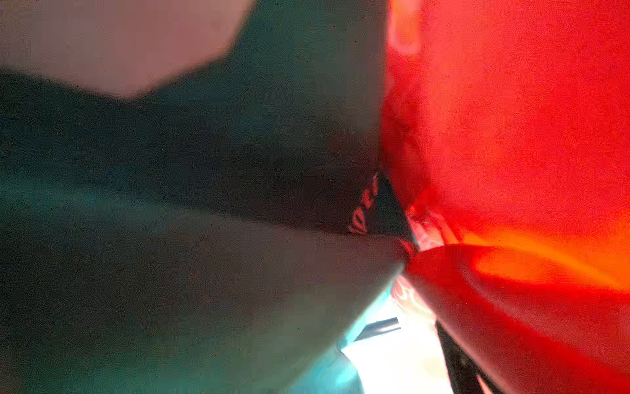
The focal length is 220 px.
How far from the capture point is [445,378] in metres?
0.333

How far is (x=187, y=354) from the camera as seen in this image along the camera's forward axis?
0.207 ft

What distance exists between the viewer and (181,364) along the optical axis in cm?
6.1

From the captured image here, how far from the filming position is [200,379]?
0.204ft

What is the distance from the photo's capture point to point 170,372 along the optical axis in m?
0.059

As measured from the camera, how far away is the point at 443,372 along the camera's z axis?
0.336 m

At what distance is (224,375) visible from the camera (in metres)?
0.065

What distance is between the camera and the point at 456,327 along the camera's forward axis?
2.95 inches

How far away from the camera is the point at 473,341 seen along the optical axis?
6.8 cm
